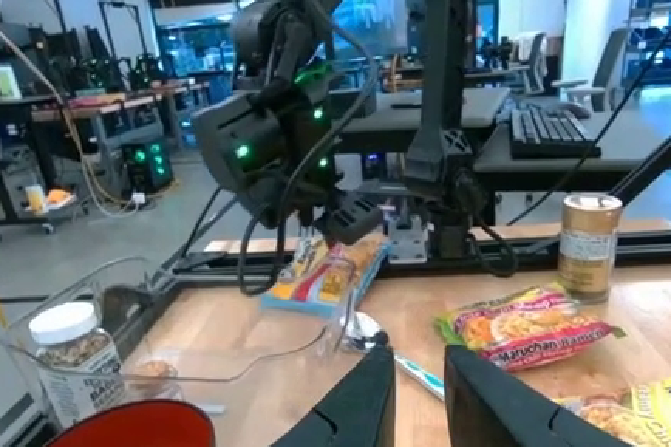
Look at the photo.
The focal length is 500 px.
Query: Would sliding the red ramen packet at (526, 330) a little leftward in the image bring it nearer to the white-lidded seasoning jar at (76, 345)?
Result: yes
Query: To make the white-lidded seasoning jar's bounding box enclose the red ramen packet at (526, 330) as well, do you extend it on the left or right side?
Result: right
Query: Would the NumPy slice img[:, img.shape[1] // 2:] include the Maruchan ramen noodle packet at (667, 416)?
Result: yes
